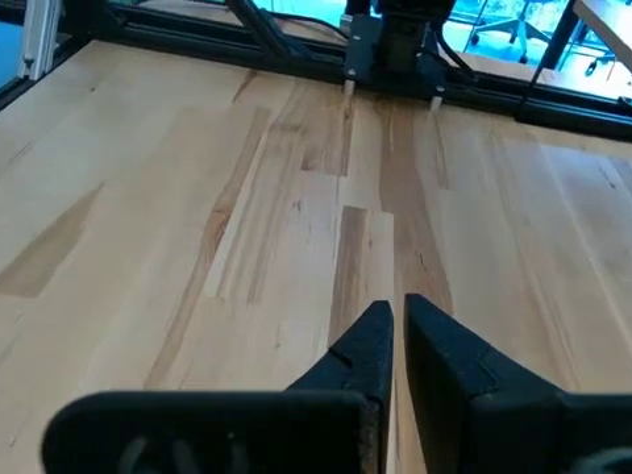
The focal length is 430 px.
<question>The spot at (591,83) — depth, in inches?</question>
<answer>It's roughly 22.6 inches from the lens.</answer>
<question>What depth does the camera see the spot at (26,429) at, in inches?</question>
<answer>Its depth is about 9.0 inches.</answer>
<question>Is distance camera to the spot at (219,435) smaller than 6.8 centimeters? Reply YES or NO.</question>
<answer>YES</answer>
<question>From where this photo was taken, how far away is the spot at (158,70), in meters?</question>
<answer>0.501 meters from the camera.</answer>
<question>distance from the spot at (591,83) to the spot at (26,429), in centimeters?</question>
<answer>Roughly 71.7 centimeters.</answer>
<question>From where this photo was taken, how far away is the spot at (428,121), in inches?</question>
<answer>Maybe 19.3 inches.</answer>
